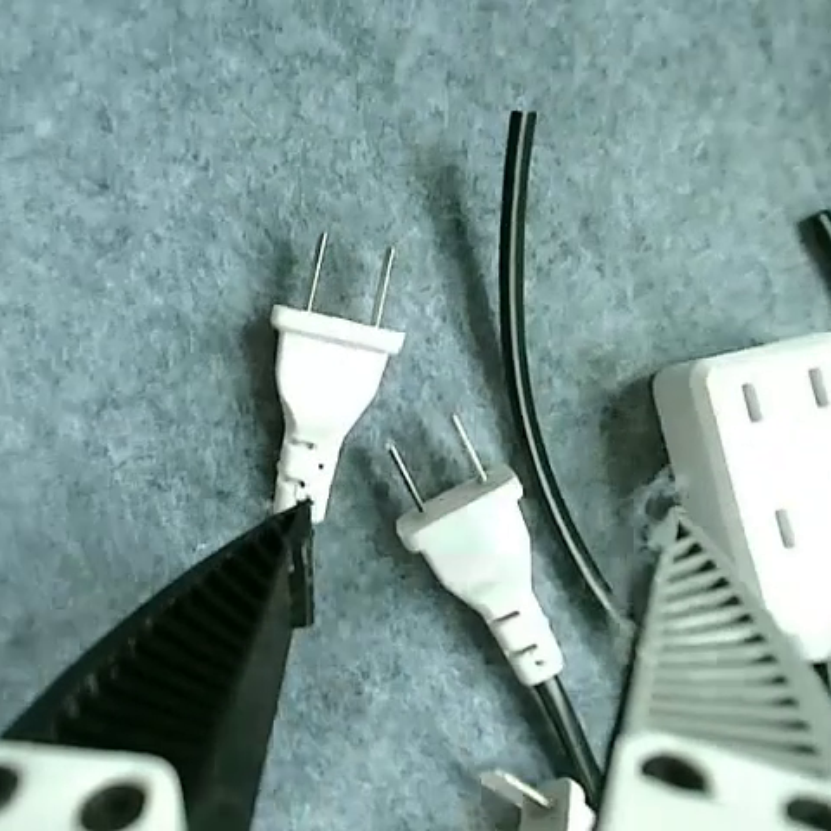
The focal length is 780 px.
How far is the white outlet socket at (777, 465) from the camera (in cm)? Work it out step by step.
Real span ≈ 5.5 cm
Edges: (748, 348), (826, 662)
Apparent span = √((826 − 748)² + (662 − 348)²) = 324 px
Distance = focal length × real span ÷ apparent span = 780 × 5.5 ÷ 324 = 13.2 cm
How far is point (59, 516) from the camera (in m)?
0.15
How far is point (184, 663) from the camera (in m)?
0.09
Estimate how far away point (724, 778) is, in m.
0.07
